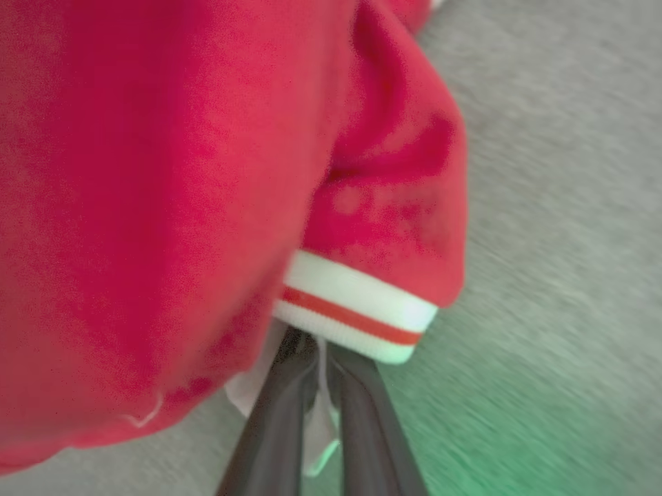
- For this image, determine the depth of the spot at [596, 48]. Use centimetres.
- The spot at [596, 48] sits about 9.0 cm away.
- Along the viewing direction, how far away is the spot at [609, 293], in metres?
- Looks like 0.085 m.
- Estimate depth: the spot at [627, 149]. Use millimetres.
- Maybe 87 mm.
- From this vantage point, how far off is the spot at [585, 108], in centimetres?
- About 8.9 cm from the camera.
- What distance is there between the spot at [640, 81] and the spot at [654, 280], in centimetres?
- Looks like 5.1 cm.
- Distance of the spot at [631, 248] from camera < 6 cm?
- no
